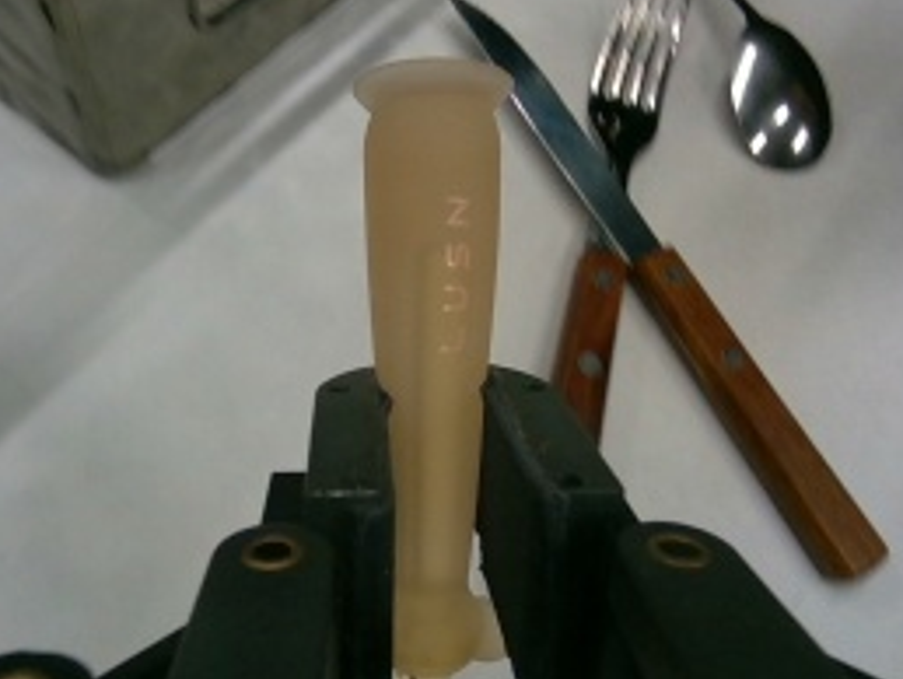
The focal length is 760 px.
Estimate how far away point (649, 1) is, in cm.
26.7
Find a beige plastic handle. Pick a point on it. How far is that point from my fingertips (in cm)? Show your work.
Where the fingertips would meet: at (431, 429), depth: about 11.4 cm
Beige plastic handle: at (432, 159), depth: about 8.4 cm
Forward = object depth - fingertip depth = 8.4 - 11.4 = -3.0 cm
Right of the fingertips: about -0.2 cm
Down from the fingertips: about -3.2 cm
Straight-line distance = sqrt(forward^2 + right^2 + down^2) = sqrt((-3.0)^2 + (-0.2)^2 + (-3.2)^2) = 4.4 cm
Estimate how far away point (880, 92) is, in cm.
26.6
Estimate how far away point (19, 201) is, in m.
0.204
